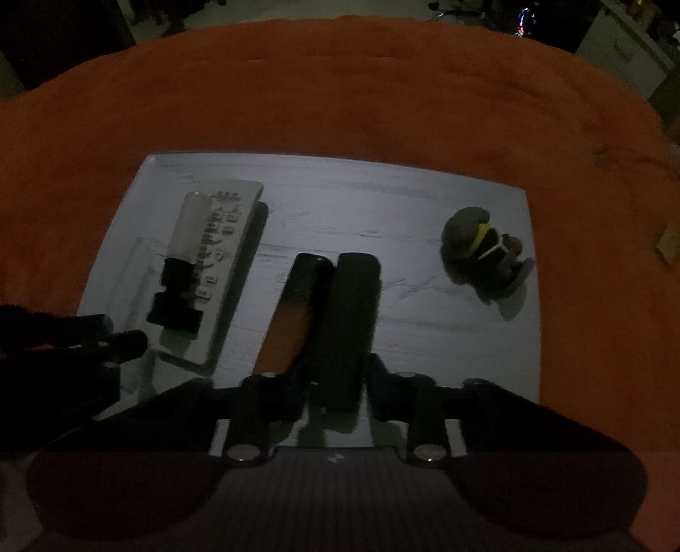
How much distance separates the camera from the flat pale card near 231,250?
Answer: 18.7 centimetres
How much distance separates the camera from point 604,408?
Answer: 20.1 centimetres
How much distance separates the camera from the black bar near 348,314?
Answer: 15.2 centimetres
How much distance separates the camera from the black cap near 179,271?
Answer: 17.1 centimetres
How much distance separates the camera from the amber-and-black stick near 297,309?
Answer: 15.2 centimetres
